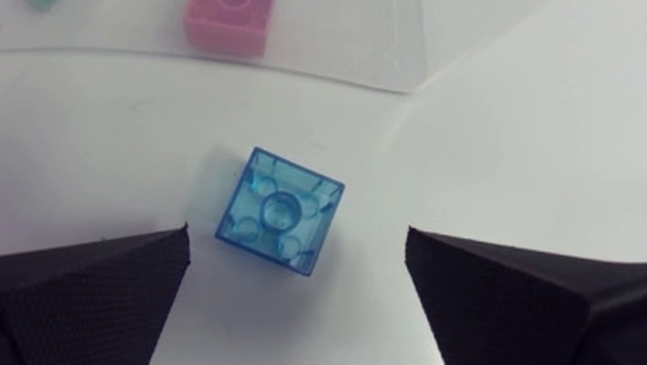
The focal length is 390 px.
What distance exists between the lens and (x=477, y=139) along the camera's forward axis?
0.532 feet

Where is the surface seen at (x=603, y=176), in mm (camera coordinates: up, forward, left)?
(-2, 174, -158)

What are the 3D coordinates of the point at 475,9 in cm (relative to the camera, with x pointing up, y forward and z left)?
(9.1, 18.0, -8.4)

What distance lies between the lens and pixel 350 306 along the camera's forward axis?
138 millimetres

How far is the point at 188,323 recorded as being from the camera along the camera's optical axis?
0.126 meters

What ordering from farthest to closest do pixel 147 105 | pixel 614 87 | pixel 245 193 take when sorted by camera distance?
pixel 614 87 → pixel 147 105 → pixel 245 193

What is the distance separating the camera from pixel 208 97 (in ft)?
0.474

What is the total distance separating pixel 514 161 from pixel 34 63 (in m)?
0.226

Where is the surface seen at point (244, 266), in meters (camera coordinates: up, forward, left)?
(-0.030, 0.134, 0.028)

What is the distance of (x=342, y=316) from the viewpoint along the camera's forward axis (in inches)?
5.37

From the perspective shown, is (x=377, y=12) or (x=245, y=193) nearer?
(x=245, y=193)

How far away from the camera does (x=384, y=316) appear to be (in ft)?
0.456

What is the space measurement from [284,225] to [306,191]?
0.50 inches

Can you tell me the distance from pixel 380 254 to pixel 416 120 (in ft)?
0.190

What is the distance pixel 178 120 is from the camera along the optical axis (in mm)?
140

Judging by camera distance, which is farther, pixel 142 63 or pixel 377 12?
pixel 377 12

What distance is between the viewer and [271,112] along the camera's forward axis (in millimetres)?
148

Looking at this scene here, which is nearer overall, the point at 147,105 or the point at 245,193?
the point at 245,193

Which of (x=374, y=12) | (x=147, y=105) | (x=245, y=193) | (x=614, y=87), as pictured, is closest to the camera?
(x=245, y=193)

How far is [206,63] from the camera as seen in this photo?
0.147 meters

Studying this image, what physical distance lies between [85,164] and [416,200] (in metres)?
0.132

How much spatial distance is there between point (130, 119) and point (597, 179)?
0.757 feet

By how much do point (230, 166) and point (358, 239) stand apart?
0.181 feet
